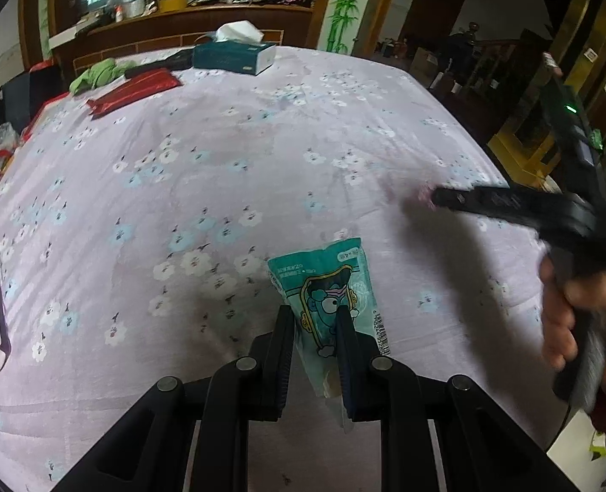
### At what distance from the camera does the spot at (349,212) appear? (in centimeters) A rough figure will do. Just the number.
25

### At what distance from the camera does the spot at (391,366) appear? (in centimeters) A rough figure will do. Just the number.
8

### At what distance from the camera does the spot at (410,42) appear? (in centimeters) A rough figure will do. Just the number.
313

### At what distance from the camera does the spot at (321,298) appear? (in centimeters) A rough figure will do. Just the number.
12

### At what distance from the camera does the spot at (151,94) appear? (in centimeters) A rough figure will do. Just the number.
33

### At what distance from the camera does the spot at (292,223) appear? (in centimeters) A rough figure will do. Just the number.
23

